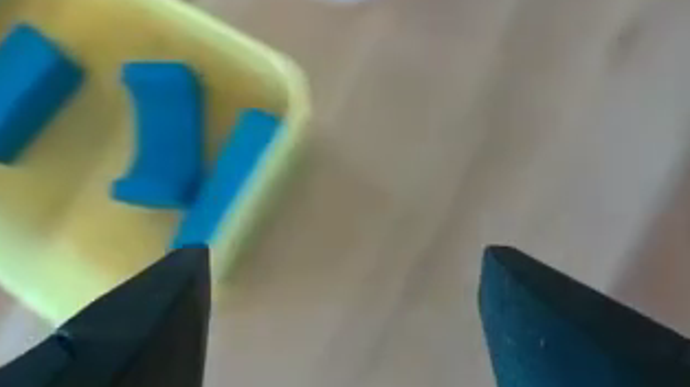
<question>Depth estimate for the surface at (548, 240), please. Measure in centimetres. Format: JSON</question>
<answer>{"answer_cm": 29.7}</answer>
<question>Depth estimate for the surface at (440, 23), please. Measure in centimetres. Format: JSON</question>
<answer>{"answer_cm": 31.6}</answer>
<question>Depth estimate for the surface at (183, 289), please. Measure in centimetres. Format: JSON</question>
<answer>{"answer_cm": 8.8}</answer>
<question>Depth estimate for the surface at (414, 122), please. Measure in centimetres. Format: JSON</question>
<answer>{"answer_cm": 31.1}</answer>
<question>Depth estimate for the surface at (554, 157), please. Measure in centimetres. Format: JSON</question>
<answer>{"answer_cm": 30.1}</answer>
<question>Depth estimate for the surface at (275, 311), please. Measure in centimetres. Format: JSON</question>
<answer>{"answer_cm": 30.6}</answer>
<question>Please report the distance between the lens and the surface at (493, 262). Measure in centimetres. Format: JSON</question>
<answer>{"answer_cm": 10.2}</answer>
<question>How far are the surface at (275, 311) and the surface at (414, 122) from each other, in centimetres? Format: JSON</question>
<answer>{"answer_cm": 10.1}</answer>
